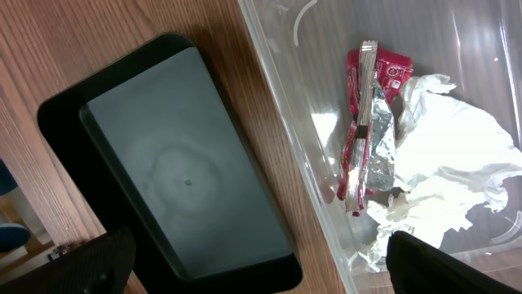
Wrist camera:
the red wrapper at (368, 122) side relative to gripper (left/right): Right.
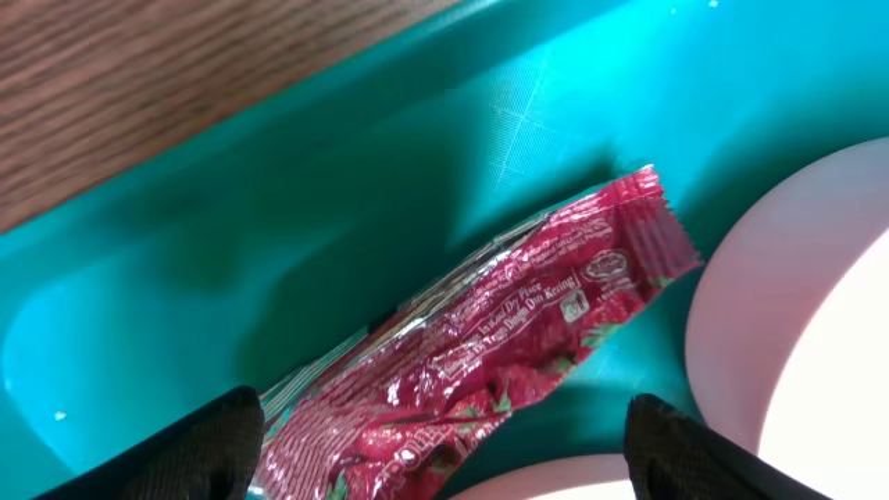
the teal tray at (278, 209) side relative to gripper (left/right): Left.
